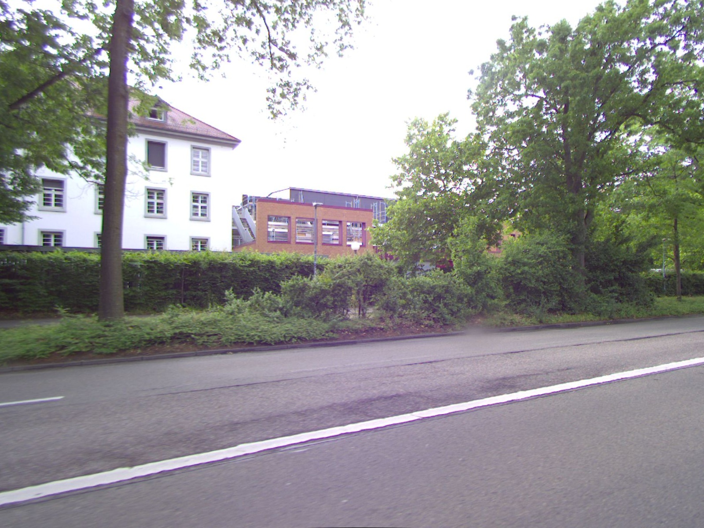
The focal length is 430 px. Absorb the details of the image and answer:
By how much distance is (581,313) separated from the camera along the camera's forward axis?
53.4 feet

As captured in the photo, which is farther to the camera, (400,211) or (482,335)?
(400,211)

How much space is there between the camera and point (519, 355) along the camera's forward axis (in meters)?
7.91

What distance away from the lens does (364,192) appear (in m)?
62.0

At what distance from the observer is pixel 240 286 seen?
824 inches

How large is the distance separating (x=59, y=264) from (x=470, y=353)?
15.2 meters

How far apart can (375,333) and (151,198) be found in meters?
25.2

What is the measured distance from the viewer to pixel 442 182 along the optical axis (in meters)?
25.6

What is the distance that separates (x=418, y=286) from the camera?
14151 mm

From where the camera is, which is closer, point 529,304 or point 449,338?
point 449,338

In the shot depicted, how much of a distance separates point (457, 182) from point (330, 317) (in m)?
18.2

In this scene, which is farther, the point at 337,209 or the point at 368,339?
the point at 337,209

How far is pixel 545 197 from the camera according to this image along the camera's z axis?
1741cm

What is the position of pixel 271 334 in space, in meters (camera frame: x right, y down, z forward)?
(-1.88, 1.57, 10.16)

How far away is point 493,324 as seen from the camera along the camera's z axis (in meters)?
13.6

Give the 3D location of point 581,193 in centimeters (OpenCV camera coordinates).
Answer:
(938, -275, 1744)

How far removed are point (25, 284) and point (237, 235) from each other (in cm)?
3076

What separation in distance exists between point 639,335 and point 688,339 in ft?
3.51

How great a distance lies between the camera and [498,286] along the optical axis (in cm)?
1613

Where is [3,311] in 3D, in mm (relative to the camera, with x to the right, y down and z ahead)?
(-11815, 1545, 14984)

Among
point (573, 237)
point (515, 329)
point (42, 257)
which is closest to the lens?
point (515, 329)

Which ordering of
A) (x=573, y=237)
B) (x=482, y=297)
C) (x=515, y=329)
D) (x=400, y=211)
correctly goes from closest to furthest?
(x=515, y=329) < (x=482, y=297) < (x=573, y=237) < (x=400, y=211)

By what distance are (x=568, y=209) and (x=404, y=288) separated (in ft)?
27.9
